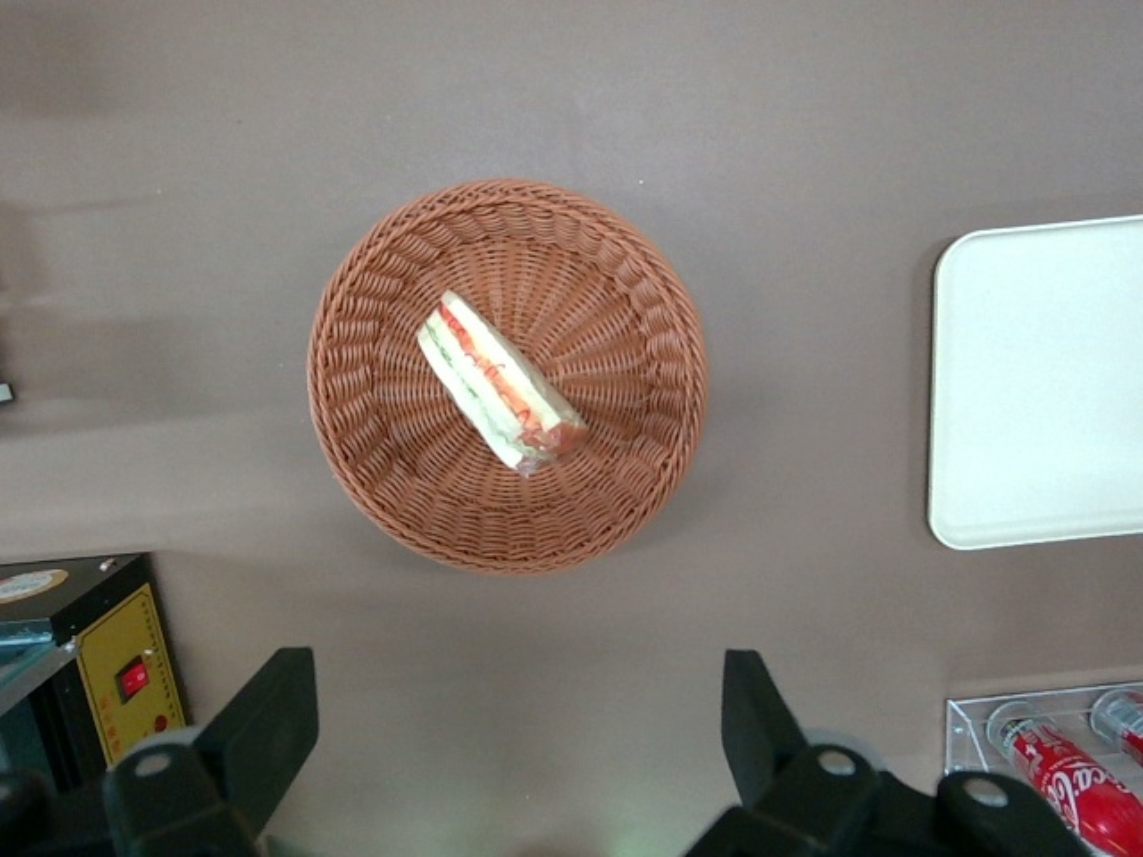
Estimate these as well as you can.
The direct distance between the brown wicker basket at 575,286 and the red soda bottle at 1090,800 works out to 55.5 cm.
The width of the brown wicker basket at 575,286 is 28.8 cm.
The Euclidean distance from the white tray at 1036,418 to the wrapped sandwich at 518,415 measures 44.1 cm.
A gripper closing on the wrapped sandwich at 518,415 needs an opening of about 5.6 cm.
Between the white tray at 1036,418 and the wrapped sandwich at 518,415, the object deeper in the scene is the white tray.
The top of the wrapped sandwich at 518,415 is 12.8 cm above the table.
